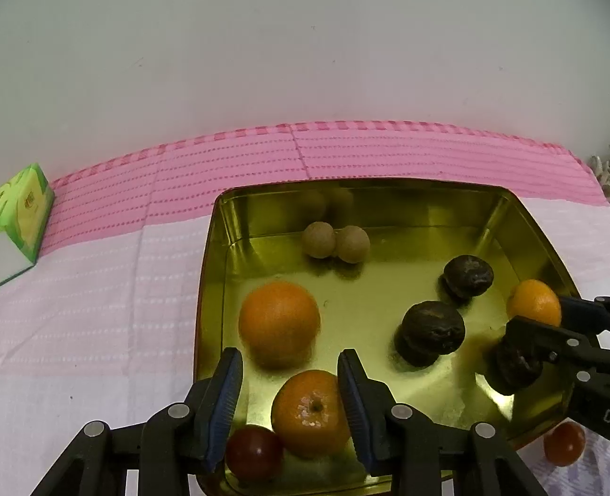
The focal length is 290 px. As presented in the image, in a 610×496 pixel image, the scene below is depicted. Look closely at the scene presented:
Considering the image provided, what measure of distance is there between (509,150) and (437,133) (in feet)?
0.436

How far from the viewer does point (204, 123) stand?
1.074ft

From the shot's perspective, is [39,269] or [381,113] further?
[381,113]

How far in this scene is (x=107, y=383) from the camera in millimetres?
139

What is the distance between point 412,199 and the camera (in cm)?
20.7

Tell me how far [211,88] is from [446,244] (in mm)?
303

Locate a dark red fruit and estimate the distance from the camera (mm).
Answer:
[254, 452], 102 mm

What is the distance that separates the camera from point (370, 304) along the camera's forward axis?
184 millimetres

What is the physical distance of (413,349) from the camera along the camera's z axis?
0.148 m

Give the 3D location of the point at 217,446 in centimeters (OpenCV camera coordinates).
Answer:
(-2.5, 5.6, 6.6)

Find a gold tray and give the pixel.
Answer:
(212, 291)

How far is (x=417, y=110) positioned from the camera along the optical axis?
1.183 ft

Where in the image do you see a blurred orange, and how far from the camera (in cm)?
(279, 324), 13.5 cm

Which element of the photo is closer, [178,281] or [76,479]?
[76,479]

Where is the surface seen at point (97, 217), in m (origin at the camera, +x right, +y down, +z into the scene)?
(-0.213, -0.038, 0.245)

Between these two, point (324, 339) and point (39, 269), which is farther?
point (39, 269)

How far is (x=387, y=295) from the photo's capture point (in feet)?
0.621

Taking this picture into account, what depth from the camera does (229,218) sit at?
19.1 cm

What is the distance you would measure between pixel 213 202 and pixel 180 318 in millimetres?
117

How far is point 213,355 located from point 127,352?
7.6cm
